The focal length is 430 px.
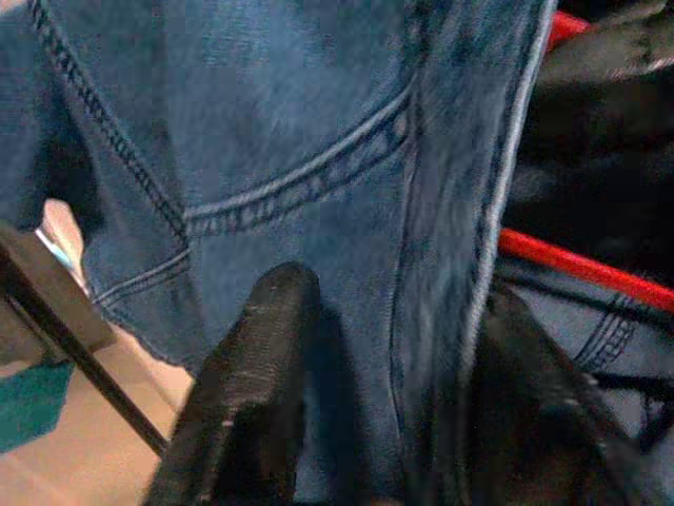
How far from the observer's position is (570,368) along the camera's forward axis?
6.4 centimetres

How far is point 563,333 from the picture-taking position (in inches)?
5.53

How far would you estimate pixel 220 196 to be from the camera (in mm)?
134

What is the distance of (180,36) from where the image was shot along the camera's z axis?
12.1 centimetres

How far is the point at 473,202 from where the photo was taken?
77mm

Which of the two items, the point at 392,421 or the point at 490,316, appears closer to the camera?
the point at 490,316

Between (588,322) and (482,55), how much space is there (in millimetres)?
103

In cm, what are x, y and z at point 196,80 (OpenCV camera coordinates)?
(-4.2, -4.9, 12.3)

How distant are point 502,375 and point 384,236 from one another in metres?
0.055

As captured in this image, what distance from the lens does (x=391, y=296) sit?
0.379ft

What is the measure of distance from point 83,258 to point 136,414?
1.614 ft

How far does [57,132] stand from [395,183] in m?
0.181

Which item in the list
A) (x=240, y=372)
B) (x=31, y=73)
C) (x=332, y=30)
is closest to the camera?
(x=240, y=372)

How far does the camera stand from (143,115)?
17.5 cm

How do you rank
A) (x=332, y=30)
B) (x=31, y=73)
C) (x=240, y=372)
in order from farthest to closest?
(x=31, y=73)
(x=332, y=30)
(x=240, y=372)

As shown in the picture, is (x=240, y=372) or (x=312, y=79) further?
(x=312, y=79)

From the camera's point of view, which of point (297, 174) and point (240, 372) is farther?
point (297, 174)

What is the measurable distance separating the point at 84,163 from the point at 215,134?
130 millimetres

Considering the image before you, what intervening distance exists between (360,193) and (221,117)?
1.84 inches

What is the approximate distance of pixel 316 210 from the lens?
0.403ft

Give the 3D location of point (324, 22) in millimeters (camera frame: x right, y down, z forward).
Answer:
(-4, -57, 107)

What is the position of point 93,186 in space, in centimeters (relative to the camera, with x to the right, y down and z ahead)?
(-13.1, -3.5, 22.5)

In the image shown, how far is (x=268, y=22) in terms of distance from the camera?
0.111 m
